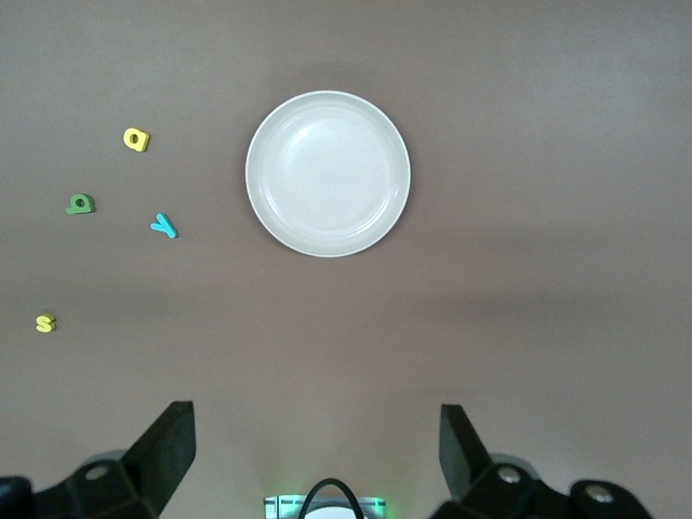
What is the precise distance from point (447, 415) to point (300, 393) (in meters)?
0.504

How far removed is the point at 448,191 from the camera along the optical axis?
1.746ft

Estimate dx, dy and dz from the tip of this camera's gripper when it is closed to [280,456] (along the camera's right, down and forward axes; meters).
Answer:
(-0.095, 0.243, 0.479)

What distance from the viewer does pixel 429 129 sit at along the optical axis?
1.678 feet

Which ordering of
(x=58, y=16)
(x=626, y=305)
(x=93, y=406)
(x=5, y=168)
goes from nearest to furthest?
(x=58, y=16) < (x=5, y=168) < (x=626, y=305) < (x=93, y=406)

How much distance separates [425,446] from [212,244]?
0.434 meters

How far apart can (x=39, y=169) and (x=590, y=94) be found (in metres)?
0.689

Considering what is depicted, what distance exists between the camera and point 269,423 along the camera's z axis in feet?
2.056

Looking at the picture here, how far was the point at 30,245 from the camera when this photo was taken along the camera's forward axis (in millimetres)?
552

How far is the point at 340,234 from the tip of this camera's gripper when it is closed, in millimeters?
389

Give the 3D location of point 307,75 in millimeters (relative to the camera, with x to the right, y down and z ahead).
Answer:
(-49, -221, 495)

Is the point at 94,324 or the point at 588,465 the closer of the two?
the point at 94,324

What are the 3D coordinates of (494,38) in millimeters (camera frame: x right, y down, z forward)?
(170, -260, 484)

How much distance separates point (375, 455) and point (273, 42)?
591 mm

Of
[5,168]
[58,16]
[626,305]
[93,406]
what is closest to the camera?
[58,16]

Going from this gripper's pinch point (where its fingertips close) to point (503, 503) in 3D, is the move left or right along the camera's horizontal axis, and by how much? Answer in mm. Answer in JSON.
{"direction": "right", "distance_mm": 46}

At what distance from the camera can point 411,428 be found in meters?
0.628

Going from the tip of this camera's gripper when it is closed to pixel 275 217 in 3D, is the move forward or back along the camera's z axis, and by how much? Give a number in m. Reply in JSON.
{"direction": "forward", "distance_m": 0.366}

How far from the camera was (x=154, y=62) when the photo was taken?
49.1 centimetres

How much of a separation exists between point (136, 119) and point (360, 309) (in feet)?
1.220

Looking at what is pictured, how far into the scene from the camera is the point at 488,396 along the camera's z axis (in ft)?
2.011

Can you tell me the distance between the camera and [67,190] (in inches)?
20.94

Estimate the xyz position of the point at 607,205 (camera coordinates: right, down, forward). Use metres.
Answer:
(0.334, -0.071, 0.537)

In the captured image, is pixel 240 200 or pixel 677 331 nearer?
pixel 240 200

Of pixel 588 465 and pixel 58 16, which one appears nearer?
pixel 58 16

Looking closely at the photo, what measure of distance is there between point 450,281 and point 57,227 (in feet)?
1.722

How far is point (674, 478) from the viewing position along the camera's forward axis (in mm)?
647
